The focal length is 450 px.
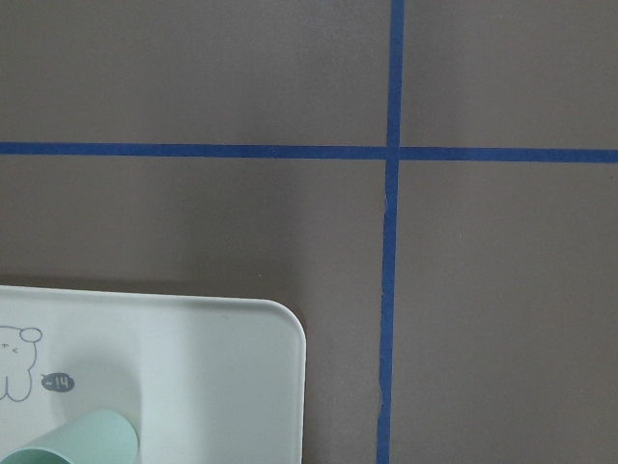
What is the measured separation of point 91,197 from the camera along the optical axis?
1.184 ft

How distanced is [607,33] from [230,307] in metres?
0.356

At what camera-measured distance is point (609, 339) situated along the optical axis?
13.45 inches

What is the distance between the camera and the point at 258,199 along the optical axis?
0.353 meters

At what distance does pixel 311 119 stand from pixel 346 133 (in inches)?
1.16

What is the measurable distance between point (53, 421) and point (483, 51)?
0.454 metres

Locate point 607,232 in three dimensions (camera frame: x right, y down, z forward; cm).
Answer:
(22.8, 0.2, 33.8)

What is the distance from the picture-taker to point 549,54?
0.335 m

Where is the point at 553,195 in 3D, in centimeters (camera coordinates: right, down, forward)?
(18.7, -2.6, 34.0)

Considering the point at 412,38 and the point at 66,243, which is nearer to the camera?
the point at 412,38

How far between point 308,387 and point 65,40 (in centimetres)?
34.1

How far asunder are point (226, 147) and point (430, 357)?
230 millimetres

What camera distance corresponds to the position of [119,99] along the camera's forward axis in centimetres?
35.6

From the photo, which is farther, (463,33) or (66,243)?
(66,243)

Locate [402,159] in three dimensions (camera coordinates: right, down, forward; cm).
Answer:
(7.2, -5.5, 34.5)

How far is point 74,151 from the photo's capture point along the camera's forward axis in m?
0.360

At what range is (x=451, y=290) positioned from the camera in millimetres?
347

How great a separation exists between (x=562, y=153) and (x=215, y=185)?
0.880ft

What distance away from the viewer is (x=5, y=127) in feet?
1.191

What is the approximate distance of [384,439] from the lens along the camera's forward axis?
0.355 metres
